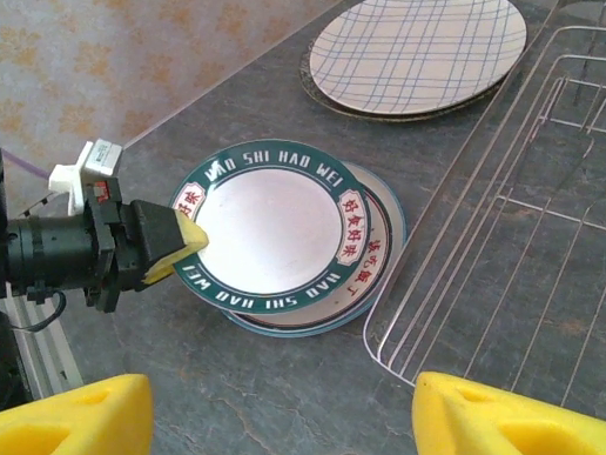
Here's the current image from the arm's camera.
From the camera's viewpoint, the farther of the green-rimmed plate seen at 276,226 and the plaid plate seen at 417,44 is the plaid plate.
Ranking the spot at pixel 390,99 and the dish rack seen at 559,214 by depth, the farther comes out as the spot at pixel 390,99.
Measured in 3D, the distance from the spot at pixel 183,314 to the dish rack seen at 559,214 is 0.366 m.
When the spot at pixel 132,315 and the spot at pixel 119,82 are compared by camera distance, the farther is the spot at pixel 119,82.
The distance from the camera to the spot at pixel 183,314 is 0.457 m.
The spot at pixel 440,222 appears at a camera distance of 0.447 m.
